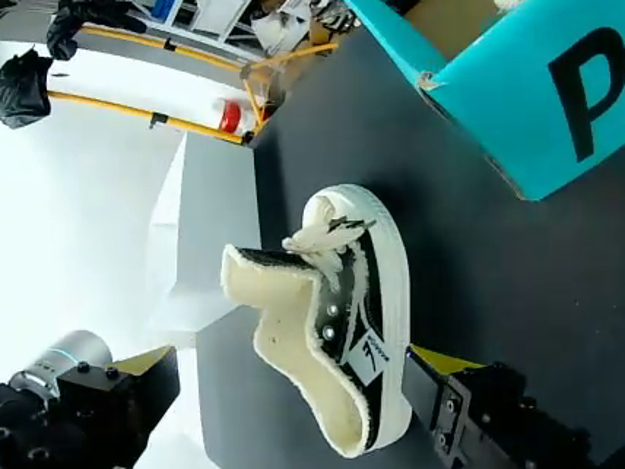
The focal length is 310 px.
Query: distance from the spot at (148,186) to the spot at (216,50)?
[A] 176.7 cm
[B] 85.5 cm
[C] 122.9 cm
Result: [C]
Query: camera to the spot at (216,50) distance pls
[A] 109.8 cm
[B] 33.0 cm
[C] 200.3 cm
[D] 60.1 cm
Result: [C]
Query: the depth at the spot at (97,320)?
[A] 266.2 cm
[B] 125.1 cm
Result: [B]
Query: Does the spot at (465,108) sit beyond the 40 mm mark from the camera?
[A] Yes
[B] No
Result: [A]
